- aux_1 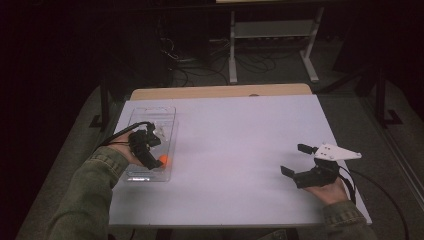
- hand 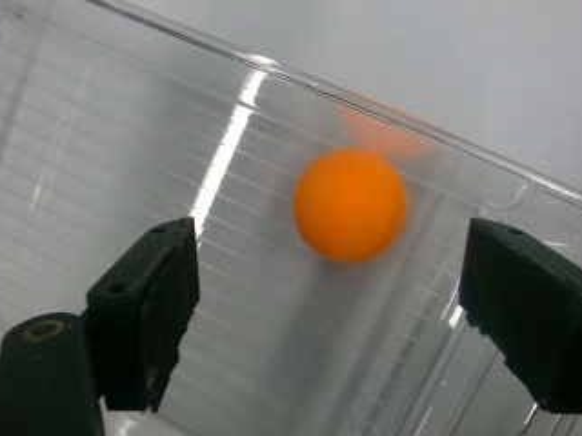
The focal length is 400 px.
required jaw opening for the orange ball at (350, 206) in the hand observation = 3.7 cm
